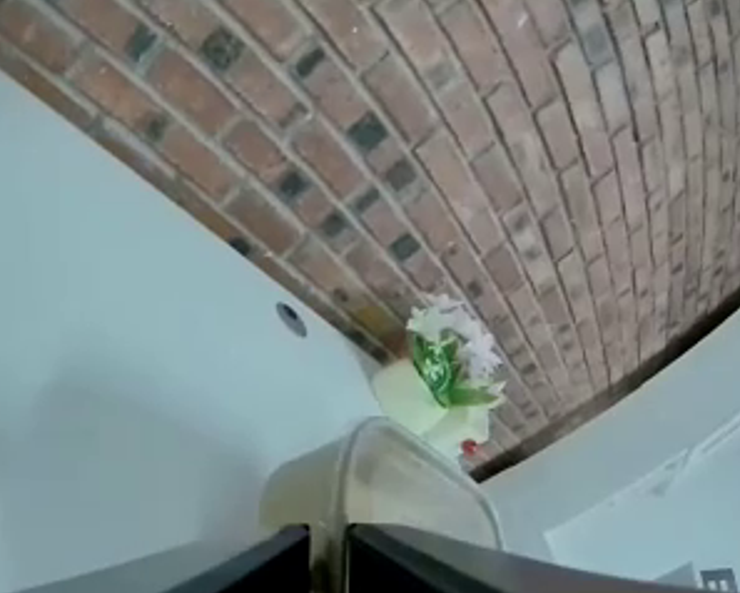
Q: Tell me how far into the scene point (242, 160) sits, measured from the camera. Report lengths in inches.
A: It's 17.2 inches away.
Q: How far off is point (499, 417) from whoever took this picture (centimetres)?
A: Looks like 101.5 centimetres.
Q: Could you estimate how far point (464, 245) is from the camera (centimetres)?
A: The depth is 61.1 centimetres.
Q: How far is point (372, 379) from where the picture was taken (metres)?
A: Estimated at 0.583 metres.
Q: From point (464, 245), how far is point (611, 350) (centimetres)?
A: That's roughly 68.0 centimetres.
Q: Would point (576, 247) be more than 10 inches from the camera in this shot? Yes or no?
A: yes
